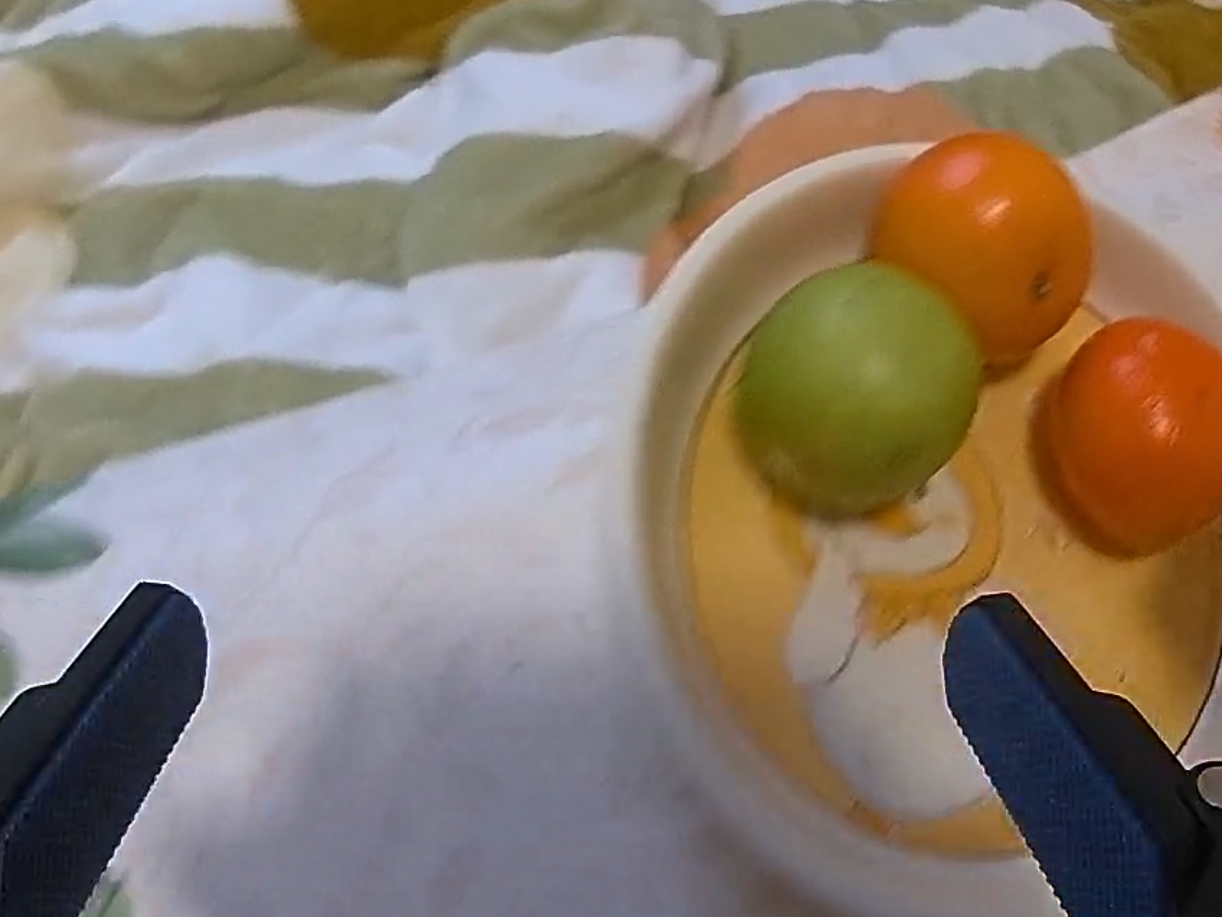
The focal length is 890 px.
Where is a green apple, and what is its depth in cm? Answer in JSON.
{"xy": [861, 374], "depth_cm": 17.3}
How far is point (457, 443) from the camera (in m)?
0.219
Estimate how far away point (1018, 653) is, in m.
0.092
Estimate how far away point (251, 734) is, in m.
0.177
